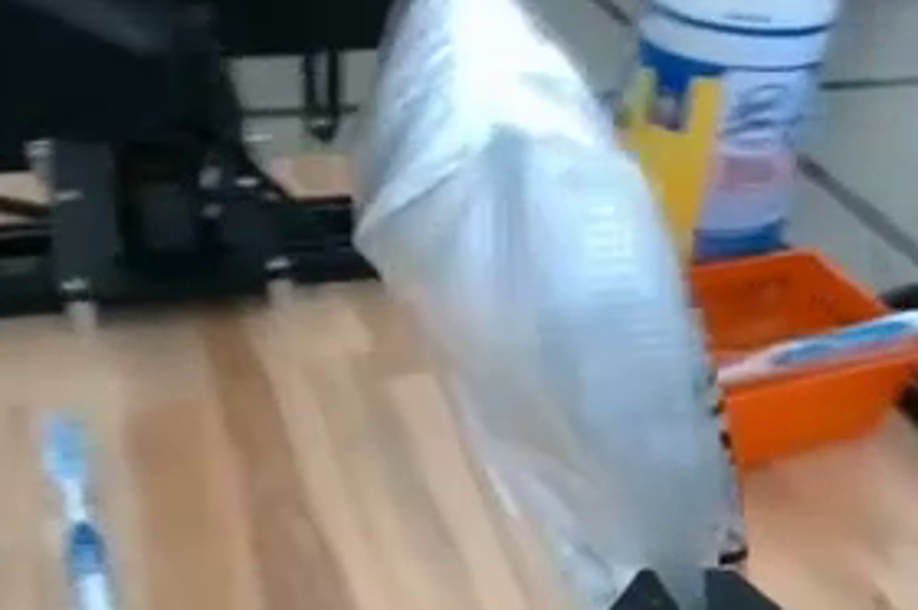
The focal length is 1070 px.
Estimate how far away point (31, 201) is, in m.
0.664
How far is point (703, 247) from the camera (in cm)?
60.8
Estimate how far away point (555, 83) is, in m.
0.127
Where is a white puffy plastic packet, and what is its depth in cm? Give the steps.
Position in the image: (526, 280)
Endpoints: (440, 357), (667, 231)
Size in the image = √((667 - 440)² + (357 - 231)²) = 260 px
Physical size ≈ 3.0 cm
Depth = focal length × physical size / size in the image = 1070 × 3.0 / 260 = 12.3 cm
